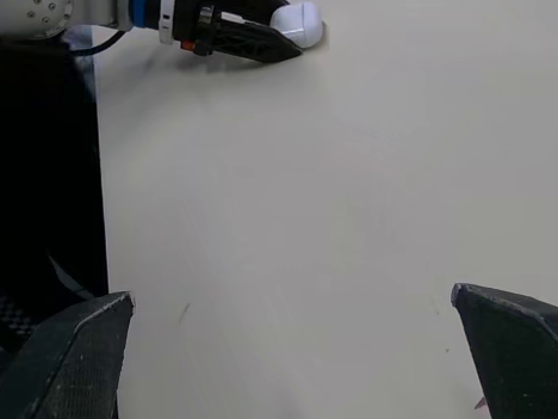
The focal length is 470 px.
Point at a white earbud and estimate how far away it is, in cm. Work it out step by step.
Position in the image: (298, 19)
Endpoints: (271, 25), (322, 25)
Apparent size = 322 − 271 = 51 px
Actual size ≈ 4.4 cm
Distance from the camera = focal length × actual size / apparent size = 470 × 4.4 / 51 = 40.5 cm
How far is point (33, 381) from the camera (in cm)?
6.4
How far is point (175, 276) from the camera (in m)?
0.277
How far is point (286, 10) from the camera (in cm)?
39.0
